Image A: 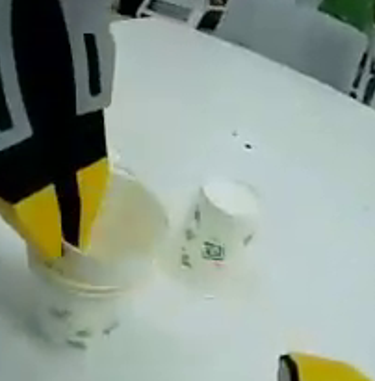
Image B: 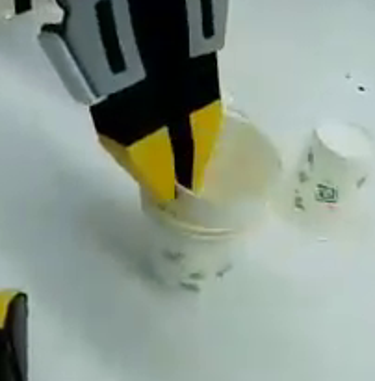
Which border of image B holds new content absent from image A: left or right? left
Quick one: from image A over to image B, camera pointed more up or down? down
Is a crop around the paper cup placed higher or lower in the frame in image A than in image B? lower
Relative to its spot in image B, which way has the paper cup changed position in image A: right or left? left
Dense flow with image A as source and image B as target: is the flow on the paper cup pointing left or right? right
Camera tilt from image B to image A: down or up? up
